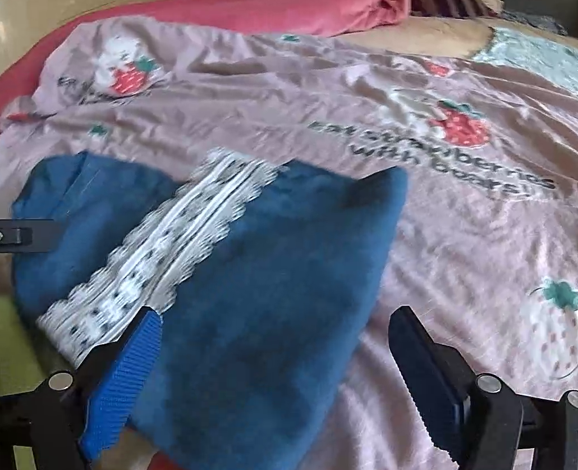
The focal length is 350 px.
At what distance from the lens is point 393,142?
0.333 metres

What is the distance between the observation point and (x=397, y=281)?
208mm

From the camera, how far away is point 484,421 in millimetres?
59

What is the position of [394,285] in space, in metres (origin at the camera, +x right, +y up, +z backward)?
(0.065, -0.031, -0.206)

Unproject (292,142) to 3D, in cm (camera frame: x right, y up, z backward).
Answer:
(0.4, 9.7, -35.4)

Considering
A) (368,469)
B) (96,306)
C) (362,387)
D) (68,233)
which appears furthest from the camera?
(68,233)

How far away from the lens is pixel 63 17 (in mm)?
1533

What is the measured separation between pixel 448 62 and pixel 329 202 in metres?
0.535

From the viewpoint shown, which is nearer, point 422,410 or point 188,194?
point 422,410

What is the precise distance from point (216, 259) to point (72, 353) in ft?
0.360

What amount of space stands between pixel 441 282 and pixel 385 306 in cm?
4.3

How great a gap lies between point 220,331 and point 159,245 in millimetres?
79

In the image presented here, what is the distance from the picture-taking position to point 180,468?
147 millimetres

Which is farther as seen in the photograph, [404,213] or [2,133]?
[2,133]

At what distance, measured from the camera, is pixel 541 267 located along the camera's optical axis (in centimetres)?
20.1

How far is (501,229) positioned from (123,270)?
281 mm

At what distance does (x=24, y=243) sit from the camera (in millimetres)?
152

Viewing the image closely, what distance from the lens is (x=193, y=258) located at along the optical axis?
0.718 ft

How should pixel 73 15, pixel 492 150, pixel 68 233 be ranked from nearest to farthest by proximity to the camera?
pixel 68 233 < pixel 492 150 < pixel 73 15

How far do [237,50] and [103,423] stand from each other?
66.9 centimetres

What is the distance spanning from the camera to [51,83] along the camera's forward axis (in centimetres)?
50.9

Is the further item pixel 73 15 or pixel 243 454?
pixel 73 15

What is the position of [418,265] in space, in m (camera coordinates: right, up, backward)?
(0.085, -0.020, -0.216)
